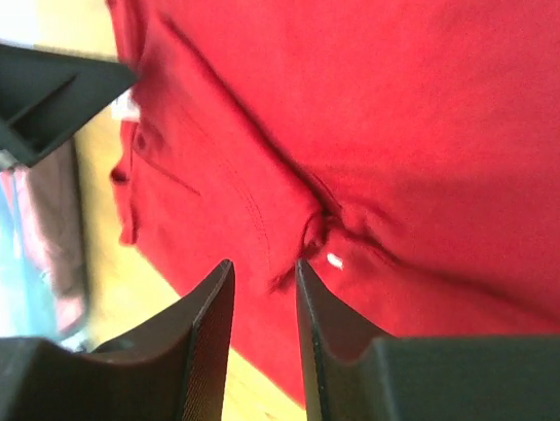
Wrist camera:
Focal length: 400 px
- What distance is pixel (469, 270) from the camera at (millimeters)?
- About 149mm.
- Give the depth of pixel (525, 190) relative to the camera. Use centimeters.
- Looks like 12.9cm.
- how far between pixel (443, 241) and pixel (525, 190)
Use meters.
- Around 0.035m, point to point.
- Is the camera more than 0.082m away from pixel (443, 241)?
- yes
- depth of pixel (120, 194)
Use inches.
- Roughly 14.5in from the viewpoint.
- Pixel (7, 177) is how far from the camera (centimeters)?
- Estimated at 47.7cm.
